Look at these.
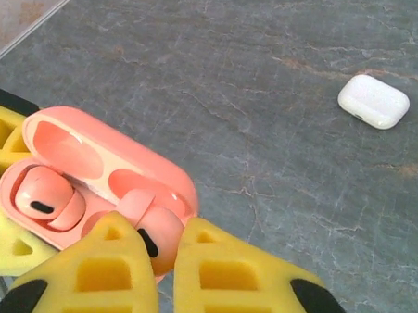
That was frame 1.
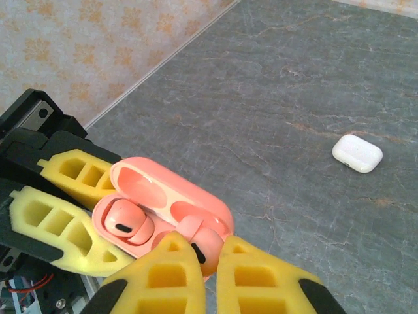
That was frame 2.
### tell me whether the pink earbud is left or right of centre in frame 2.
left

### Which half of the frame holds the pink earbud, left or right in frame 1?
left

